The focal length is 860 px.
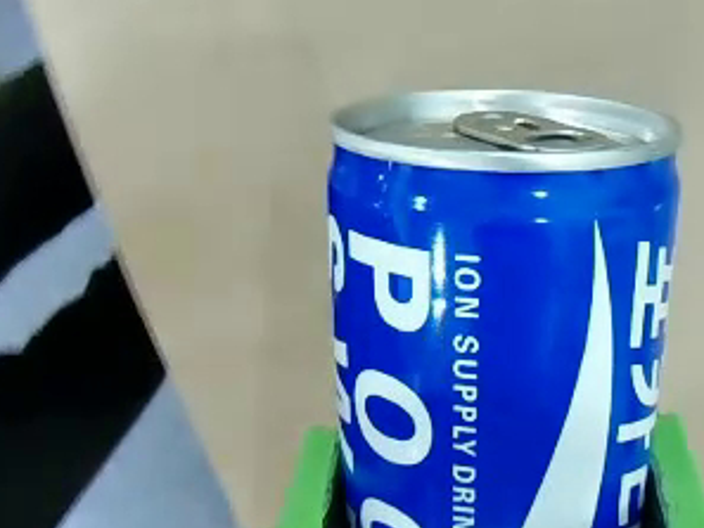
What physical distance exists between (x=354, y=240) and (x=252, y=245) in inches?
12.11

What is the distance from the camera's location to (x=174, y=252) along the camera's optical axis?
1.409 feet

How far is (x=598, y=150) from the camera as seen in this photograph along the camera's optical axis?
0.332 feet

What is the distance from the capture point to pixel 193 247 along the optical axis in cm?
42.5

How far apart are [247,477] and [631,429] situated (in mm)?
374

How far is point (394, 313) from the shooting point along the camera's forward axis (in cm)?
11.1

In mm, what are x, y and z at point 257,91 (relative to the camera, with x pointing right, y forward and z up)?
(-45, 390, 79)

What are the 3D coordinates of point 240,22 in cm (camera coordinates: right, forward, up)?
(-5.3, 38.2, 10.9)

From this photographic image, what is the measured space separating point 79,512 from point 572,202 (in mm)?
1751

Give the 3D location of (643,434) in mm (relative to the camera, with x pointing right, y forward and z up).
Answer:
(41, 117, -25)

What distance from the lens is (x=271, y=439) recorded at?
0.450 m

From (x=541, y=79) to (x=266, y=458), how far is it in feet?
0.804

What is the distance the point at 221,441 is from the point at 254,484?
0.099 feet

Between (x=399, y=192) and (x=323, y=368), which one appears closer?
(x=399, y=192)

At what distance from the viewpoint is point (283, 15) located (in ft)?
1.231

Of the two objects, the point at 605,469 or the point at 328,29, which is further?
the point at 328,29

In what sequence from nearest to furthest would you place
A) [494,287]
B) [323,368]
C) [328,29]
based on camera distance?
1. [494,287]
2. [328,29]
3. [323,368]

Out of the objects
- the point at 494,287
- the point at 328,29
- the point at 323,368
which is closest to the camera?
the point at 494,287

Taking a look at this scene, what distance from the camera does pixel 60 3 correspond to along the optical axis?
403mm

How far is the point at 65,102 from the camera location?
0.420 metres

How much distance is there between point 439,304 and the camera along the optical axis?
0.107 metres

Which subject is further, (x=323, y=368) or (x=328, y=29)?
(x=323, y=368)
